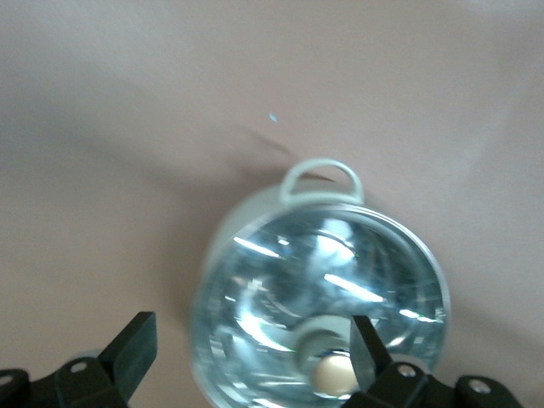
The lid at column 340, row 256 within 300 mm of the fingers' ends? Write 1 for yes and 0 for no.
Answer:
1
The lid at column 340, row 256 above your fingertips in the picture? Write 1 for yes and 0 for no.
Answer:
1
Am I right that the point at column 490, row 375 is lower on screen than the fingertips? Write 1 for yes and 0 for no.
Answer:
1
